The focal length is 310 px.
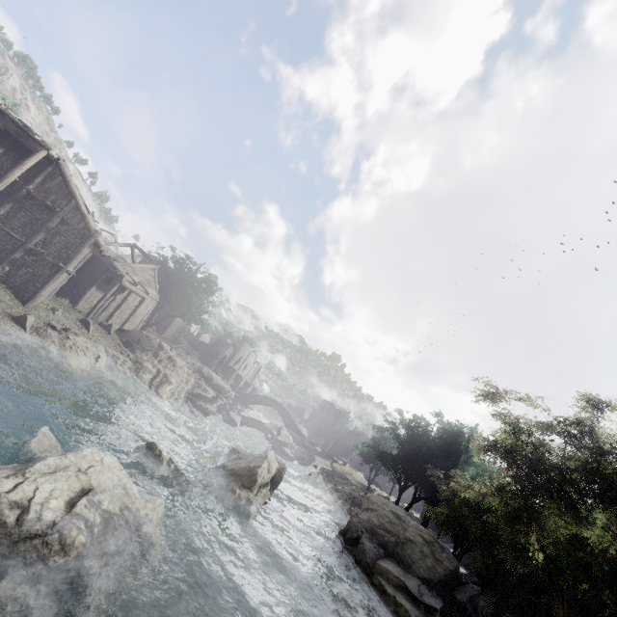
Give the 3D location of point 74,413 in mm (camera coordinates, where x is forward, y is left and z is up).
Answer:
(16016, 12137, -5430)

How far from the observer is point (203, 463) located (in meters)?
22.1

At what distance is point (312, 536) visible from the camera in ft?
66.4

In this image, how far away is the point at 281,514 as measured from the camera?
21.7m

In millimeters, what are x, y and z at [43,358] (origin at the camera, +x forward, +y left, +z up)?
(18453, 15829, -2970)

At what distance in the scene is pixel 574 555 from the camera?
9523mm

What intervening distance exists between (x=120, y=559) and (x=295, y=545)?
12.5m

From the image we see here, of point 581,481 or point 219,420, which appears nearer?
point 581,481

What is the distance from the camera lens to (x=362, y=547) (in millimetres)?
17828

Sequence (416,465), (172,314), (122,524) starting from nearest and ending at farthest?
(122,524)
(416,465)
(172,314)

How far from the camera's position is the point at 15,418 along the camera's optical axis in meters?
12.5

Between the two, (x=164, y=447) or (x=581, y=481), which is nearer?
(x=581, y=481)

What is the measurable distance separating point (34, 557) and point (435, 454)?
1261 inches

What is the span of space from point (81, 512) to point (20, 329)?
16.5 metres

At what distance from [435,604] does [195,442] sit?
18.8m

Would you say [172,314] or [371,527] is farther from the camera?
[172,314]

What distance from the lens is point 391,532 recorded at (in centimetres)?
2016

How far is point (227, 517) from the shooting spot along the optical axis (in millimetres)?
15719

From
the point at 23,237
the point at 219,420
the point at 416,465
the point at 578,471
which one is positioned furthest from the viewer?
the point at 219,420

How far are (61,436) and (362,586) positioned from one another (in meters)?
16.6

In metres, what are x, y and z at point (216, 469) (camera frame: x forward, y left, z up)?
(18.11, 5.40, -9.42)

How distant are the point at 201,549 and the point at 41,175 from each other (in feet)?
83.3

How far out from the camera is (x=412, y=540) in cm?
1931
